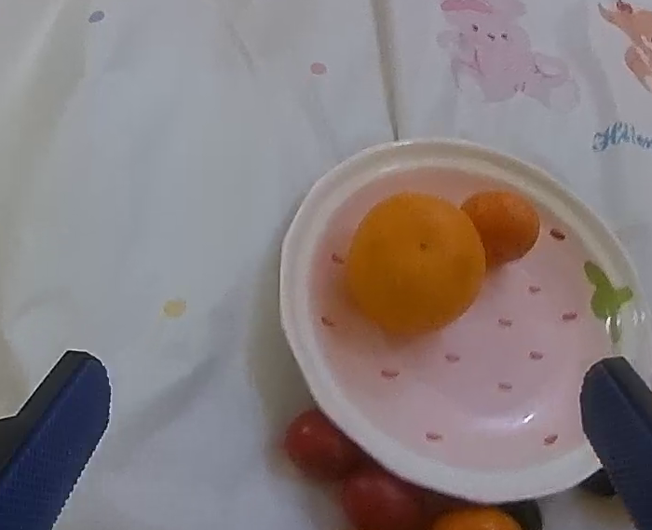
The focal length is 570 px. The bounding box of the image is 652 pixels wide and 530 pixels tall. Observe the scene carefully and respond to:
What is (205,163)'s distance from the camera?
0.940 feet

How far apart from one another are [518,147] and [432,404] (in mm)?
180

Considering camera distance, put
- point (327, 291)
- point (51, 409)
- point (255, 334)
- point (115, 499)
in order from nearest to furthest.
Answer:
point (51, 409) < point (115, 499) < point (255, 334) < point (327, 291)

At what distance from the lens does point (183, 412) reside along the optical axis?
0.225 meters

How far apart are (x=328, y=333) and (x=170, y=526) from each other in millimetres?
110

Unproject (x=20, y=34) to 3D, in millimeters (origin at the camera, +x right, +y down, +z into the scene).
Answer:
(-189, -135, 295)

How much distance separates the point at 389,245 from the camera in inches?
9.59

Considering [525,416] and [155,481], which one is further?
[525,416]

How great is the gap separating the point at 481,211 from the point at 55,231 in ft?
0.680

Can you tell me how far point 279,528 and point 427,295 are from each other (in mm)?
115

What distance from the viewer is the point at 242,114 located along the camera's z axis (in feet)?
1.012

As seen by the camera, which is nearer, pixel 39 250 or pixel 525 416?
pixel 39 250

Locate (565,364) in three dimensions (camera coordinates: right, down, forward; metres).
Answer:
(0.125, 0.055, 0.281)

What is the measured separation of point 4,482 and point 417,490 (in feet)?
0.579

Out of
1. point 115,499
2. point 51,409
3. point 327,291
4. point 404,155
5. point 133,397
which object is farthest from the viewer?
point 404,155

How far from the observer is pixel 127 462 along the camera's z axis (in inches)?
8.18

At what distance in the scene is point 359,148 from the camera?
31.8 centimetres

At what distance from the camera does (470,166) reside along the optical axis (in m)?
0.316

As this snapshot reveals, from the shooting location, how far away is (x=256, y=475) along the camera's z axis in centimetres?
22.2

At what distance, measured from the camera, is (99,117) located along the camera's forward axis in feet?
0.895

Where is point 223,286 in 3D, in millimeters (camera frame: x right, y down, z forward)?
(-46, 10, 256)

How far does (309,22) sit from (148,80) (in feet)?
0.412

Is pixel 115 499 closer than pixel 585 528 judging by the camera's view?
Yes
